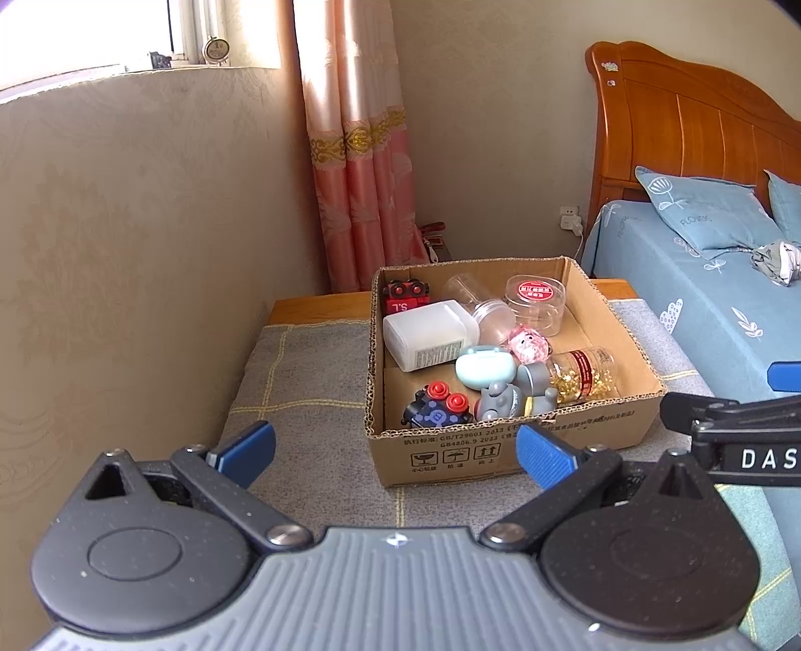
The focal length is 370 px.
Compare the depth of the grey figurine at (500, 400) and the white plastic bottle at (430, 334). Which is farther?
the white plastic bottle
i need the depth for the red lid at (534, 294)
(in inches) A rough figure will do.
16 inches
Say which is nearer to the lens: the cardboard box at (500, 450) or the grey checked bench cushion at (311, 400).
the cardboard box
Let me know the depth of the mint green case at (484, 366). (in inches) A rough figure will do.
14 inches
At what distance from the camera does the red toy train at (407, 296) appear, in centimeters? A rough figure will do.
43 centimeters
